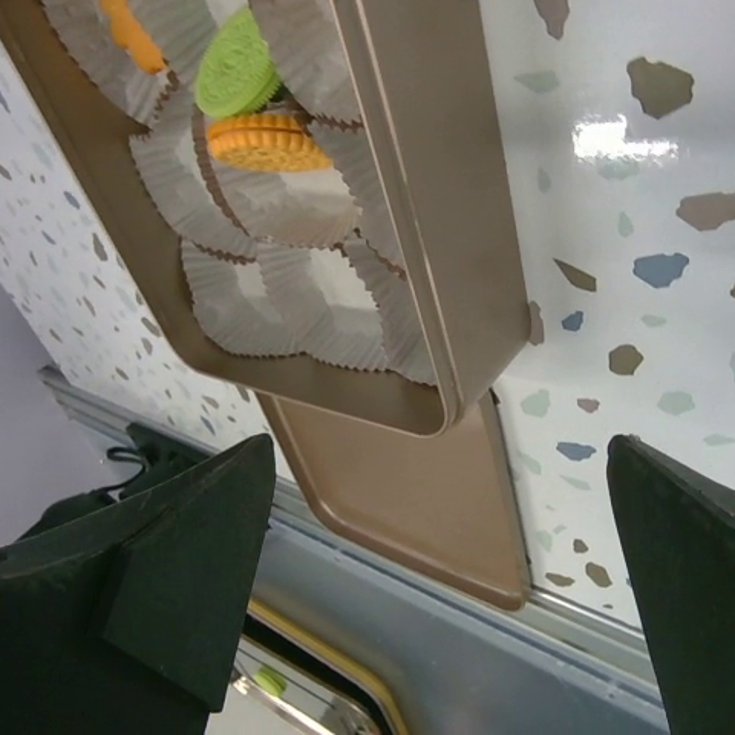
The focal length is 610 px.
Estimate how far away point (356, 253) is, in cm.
23.5
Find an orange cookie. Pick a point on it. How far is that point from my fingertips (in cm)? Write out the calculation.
Where the fingertips would meet: at (439, 449), depth ≈ 14.9 cm
Orange cookie: at (247, 141), depth ≈ 21.1 cm
Ahead = object depth - fingertip depth = 21.1 - 14.9 = 6.2 cm
Right of the fingertips ≈ -6.8 cm
Down from the fingertips ≈ -10.1 cm
Total distance = √(ahead² + right² + down²) = √(6.2² + (-6.8)² + (-10.1)²) = 13.7 cm
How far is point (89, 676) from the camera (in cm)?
7.2
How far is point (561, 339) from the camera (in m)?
0.24
